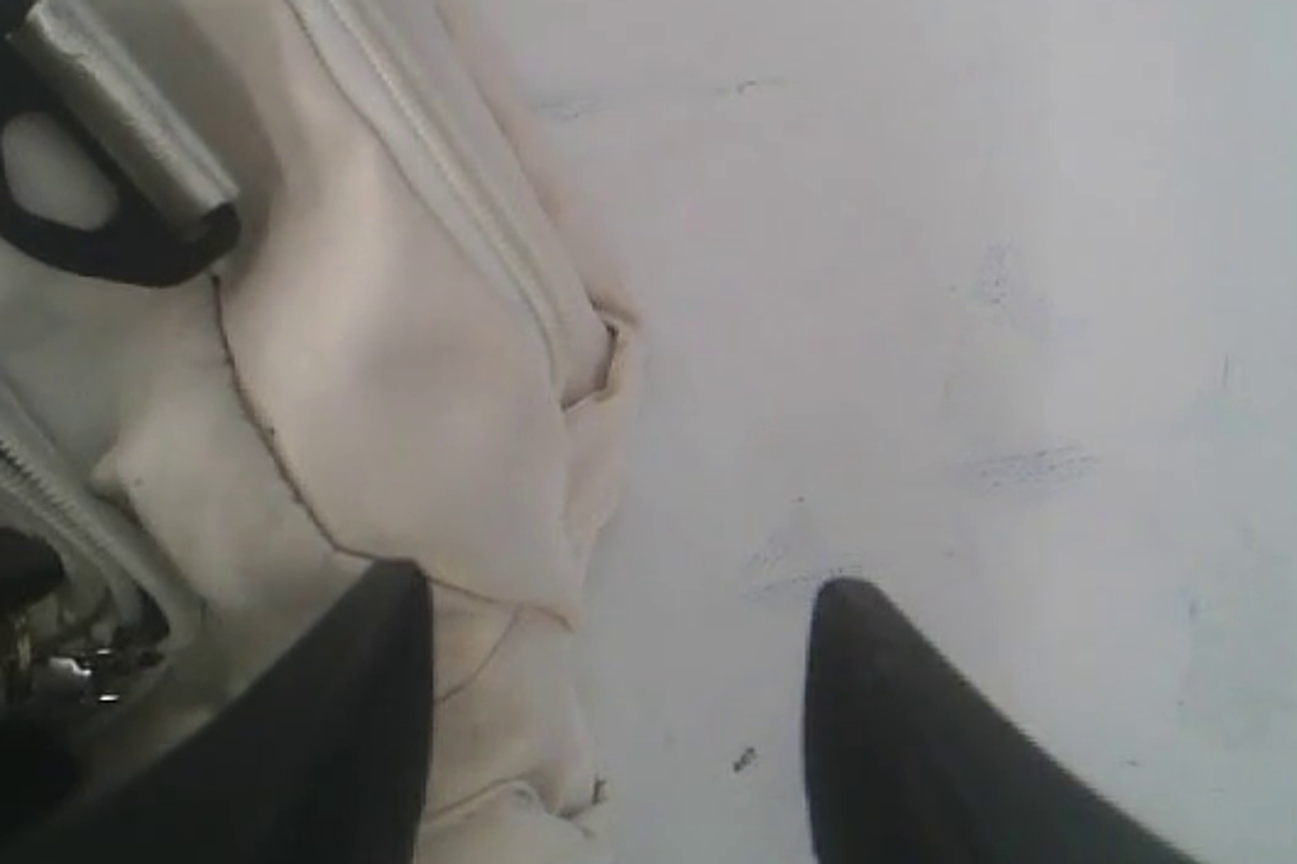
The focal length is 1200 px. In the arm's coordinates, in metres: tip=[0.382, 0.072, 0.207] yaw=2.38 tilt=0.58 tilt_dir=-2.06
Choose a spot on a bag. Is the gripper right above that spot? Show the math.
Bag: pixel (238, 309)
Where the gripper would land: (738, 626)
Error right in the image ≈ -0.065 m
Error up in the image ≈ 0.049 m
Image right, in the arm's axes = (cos(yaw), sin(yaw)) = (cos(2.38), sin(2.38)) = (-0.724, 0.690)
Image up, in the arm's axes = (-sin(yaw), cos(yaw)) = (-0.690, -0.724)
Move = error right · image right + error up · image up = -0.065 · (-0.724, 0.690) + 0.049 · (-0.690, -0.724) = (0.013, -0.080) m
Target = tip + move = (0.382, 0.072) + (0.013, -0.080) = (0.395, -0.008) m
Length of the move = √(0.013² + (-0.080)²) = 0.081 m
Lined up (within 0.02 m)? 0.081 ≥ 0.02, so no
